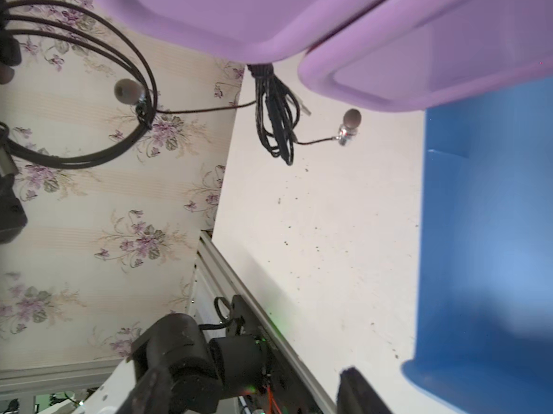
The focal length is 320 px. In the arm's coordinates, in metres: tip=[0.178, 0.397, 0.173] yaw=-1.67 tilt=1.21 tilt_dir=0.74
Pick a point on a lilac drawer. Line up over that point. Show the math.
Lilac drawer: pixel (489, 24)
Going straight down, the gripper lands at: (521, 342)
Offset right in the image ≈ 0.056 m (as if seen from straight overhead; perspective puts the point's pixel left of the landing spot)
Offset up in the image ≈ 0.094 m
Image right, in the arm's axes = (cos(yaw), sin(yaw)) = (cos(-1.67), sin(-1.67)) = (-0.099, -0.995)
Image up, in the arm's axes = (-sin(yaw), cos(yaw)) = (0.995, -0.099)
Move = offset right × image right + offset up × image up = 0.056 × (-0.099, -0.995) + 0.094 × (0.995, -0.099) = (0.088, -0.065) m
Target = tip + move = (0.178, 0.397) + (0.088, -0.065) = (0.266, 0.332) m
Distance to move = √(0.088² + (-0.065)²) = 0.109 m
Lined up already (within 0.02 m)? 0.109 ≥ 0.02, so no
